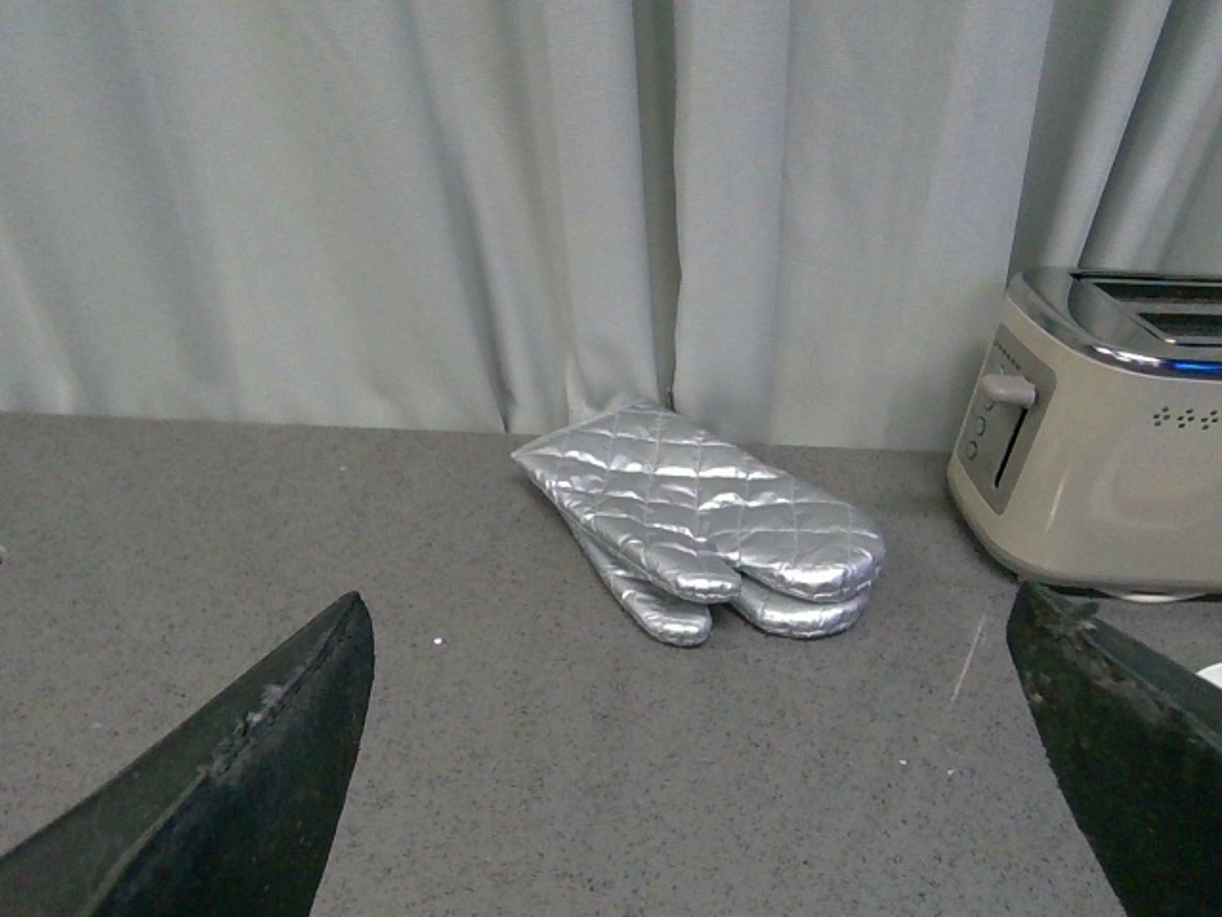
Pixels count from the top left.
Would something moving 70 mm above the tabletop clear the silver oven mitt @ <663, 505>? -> yes
